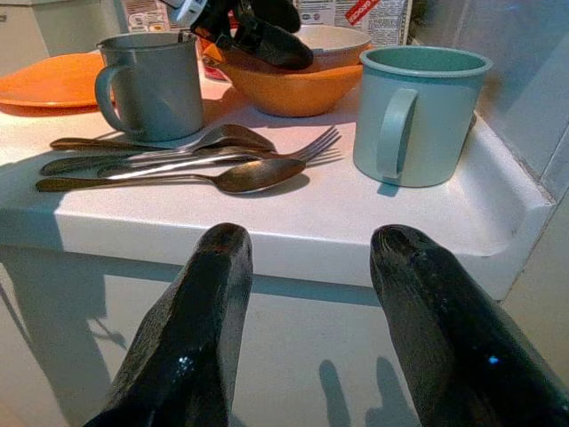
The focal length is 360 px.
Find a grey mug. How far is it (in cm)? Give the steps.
Pixel: (154, 84)
Endpoints: (94, 92), (199, 83)
Size in pixels = √((199 - 94)² + (92 - 83)²) = 105 px
Real size ≈ 8.6 cm
Depth = focal length × real size / size in pixels = 360 × 8.6 / 105 = 29.5 cm
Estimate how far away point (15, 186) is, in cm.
25.8
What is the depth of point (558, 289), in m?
0.203
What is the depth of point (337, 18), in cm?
44.2
